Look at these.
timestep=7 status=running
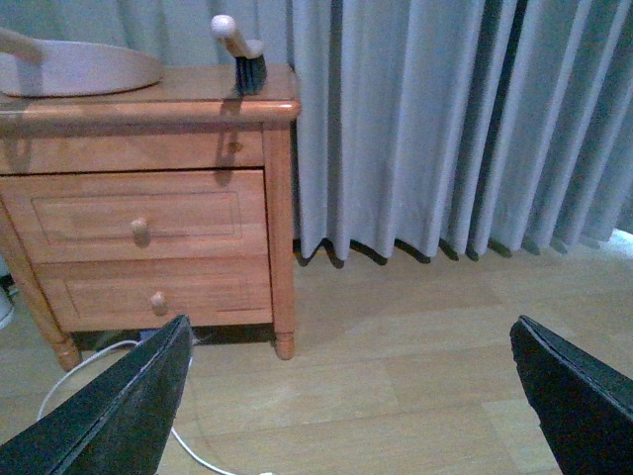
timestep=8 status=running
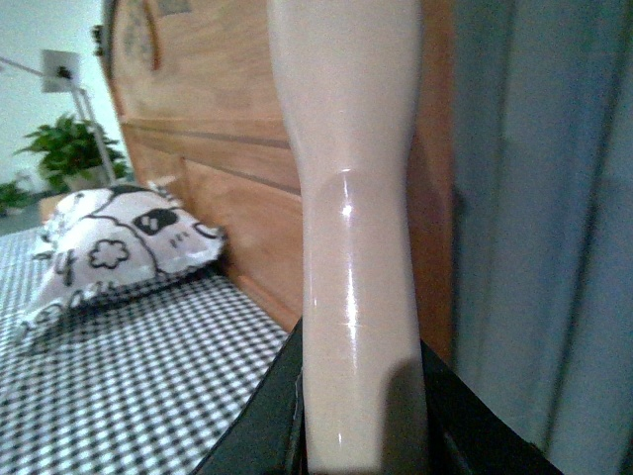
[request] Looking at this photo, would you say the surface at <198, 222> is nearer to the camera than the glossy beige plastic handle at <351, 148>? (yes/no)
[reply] no
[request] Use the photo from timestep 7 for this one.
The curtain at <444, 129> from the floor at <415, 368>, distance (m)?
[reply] 0.518 metres
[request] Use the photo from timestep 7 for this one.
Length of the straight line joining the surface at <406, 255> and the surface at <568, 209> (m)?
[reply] 0.433 metres
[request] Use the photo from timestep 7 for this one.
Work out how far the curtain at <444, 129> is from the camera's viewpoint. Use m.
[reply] 0.863 metres
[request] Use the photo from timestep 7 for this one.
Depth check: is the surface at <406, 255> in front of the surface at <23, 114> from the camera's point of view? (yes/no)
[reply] no
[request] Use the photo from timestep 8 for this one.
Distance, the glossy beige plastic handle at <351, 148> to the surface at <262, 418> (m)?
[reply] 0.057 metres
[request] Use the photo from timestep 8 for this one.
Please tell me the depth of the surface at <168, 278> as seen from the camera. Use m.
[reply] 0.792 metres
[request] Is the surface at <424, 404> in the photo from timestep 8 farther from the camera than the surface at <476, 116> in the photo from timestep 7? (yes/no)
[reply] no
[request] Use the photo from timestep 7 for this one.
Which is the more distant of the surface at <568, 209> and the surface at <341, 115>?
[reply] the surface at <568, 209>
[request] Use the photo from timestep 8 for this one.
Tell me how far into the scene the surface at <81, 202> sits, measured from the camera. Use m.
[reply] 0.845 metres
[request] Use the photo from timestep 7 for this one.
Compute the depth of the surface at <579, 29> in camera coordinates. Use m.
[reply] 0.779 metres
